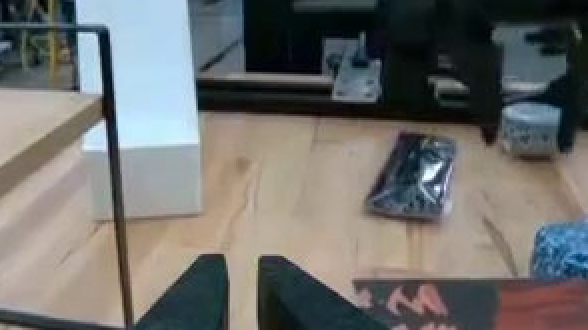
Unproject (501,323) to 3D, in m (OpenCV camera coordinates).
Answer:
(0.096, 0.075, 0.325)

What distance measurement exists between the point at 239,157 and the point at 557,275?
32.8cm

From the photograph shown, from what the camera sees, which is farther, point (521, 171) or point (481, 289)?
point (521, 171)

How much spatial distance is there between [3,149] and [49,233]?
0.863ft

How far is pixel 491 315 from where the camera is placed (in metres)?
0.332

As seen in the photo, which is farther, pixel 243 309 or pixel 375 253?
pixel 375 253

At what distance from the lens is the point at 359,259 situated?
46.2 centimetres

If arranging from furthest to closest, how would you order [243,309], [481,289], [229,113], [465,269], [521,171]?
[229,113]
[521,171]
[465,269]
[243,309]
[481,289]

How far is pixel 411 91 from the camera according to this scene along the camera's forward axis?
744mm

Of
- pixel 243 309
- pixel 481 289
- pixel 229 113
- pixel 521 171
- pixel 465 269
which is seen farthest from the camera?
pixel 229 113

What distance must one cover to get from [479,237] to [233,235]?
0.178 meters

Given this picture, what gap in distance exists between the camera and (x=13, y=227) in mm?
498

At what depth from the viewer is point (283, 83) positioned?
836 mm

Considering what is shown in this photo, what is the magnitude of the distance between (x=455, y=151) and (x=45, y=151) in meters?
0.453

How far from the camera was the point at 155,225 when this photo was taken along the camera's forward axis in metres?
0.510

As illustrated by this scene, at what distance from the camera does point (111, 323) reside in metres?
0.382

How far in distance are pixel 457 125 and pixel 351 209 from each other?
25.2 centimetres

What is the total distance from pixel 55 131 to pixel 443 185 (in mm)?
372

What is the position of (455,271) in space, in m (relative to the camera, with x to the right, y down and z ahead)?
(0.104, 0.071, 0.451)

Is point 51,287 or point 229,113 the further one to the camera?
point 229,113

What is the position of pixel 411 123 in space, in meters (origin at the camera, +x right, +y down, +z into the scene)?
(0.126, -0.046, 0.752)

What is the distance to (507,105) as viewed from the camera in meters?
0.724

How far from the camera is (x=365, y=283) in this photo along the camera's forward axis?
0.351m
